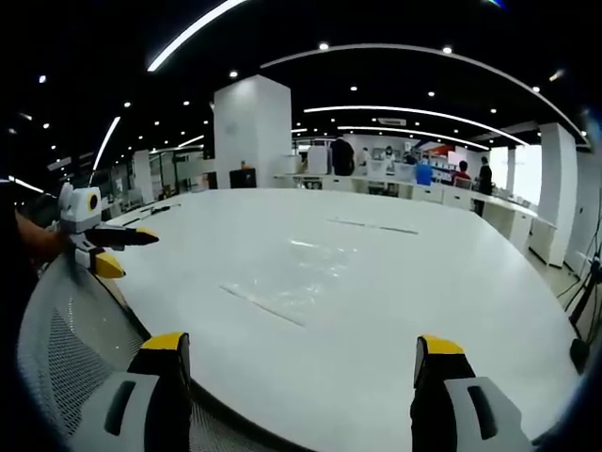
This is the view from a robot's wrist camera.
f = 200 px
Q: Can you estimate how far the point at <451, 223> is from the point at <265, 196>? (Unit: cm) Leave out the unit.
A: 97.0
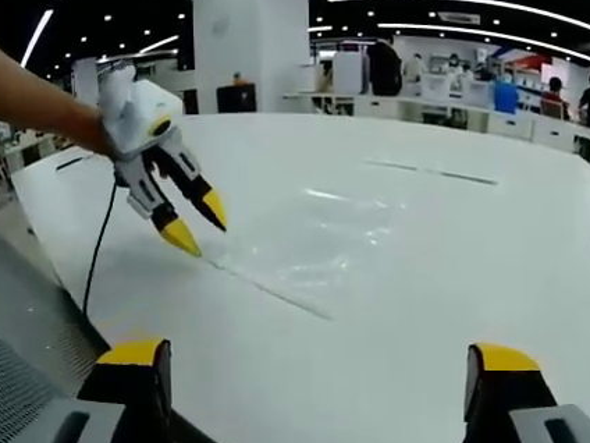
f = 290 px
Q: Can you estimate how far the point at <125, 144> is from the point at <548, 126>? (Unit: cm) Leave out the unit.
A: 252.5
